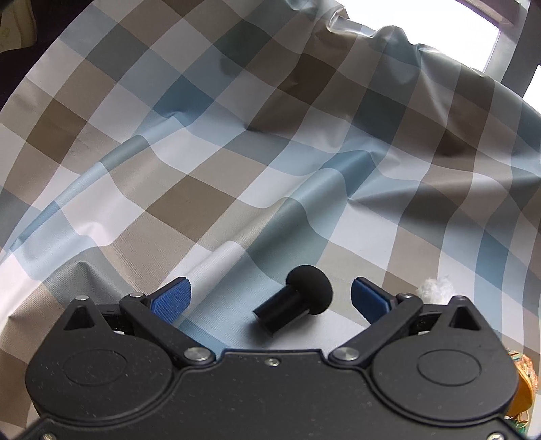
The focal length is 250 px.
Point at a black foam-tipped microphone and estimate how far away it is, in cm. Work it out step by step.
Pixel: (307, 292)
Endpoints: (267, 331), (324, 274)
Span in the image = √((324 - 267)² + (331 - 274)²) = 81 px
Physical span ≈ 5.3 cm
Depth = focal length × physical span / span in the image = 250 × 5.3 / 81 = 16.4 cm
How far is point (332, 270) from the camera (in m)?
0.20
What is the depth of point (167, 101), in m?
0.29
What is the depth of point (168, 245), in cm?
19.6
